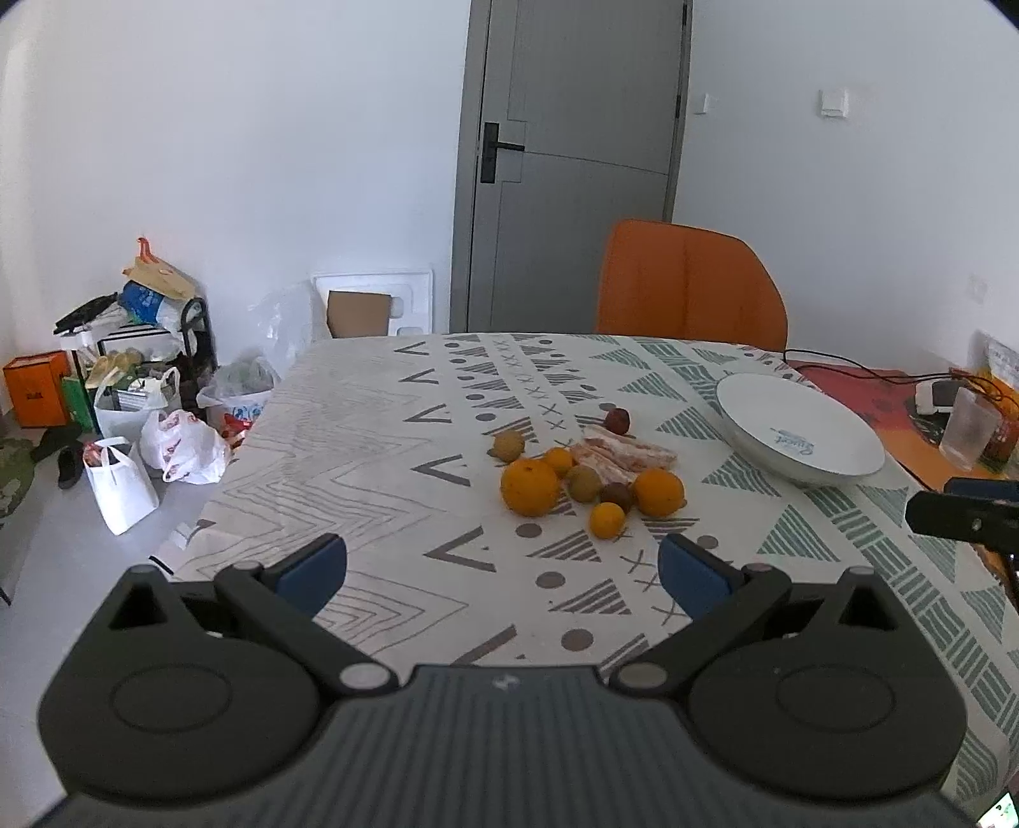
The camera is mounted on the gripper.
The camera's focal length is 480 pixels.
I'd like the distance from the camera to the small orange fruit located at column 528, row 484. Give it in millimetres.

Approximately 324 mm.

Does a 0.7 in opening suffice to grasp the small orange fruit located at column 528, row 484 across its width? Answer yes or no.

No.

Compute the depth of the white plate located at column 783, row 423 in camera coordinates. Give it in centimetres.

Approximately 47 cm.

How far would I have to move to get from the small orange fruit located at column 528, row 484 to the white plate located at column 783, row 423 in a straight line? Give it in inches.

Approximately 13 in.

